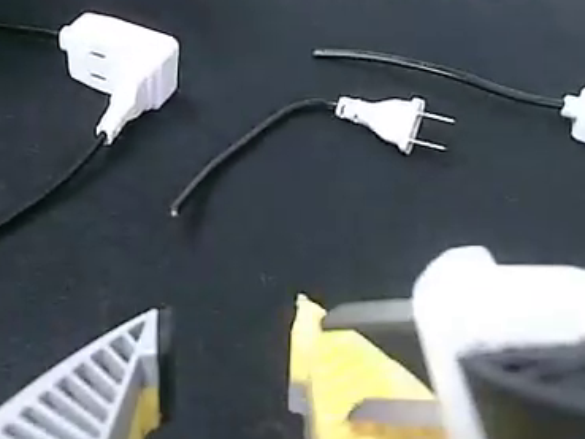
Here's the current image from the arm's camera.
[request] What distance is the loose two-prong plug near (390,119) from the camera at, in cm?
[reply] 32.6cm
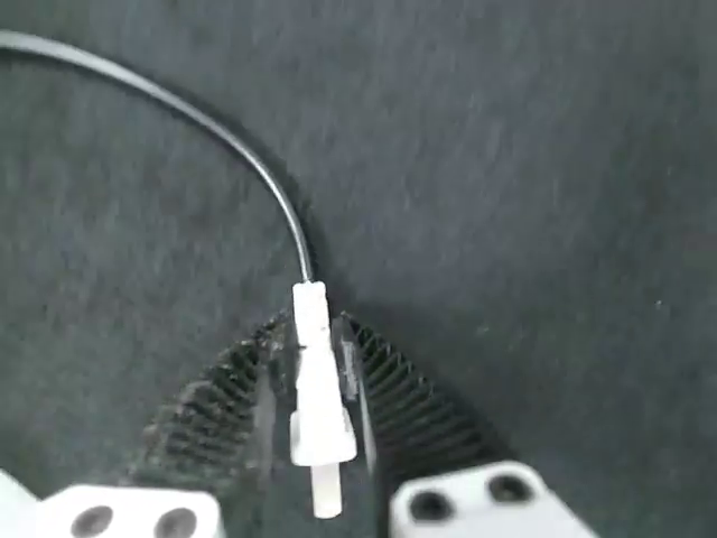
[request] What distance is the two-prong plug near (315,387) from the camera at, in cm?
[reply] 11.8cm
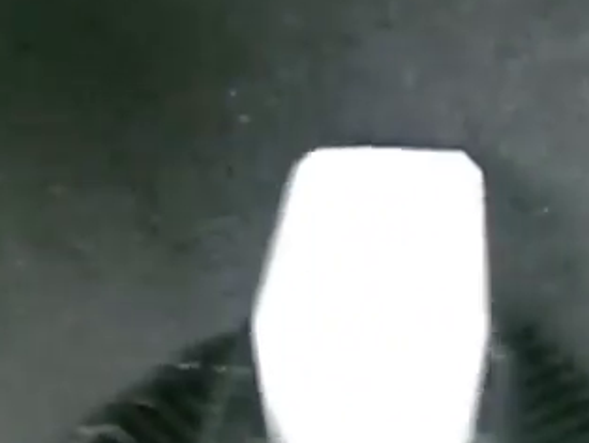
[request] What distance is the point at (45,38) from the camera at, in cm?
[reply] 10.3cm
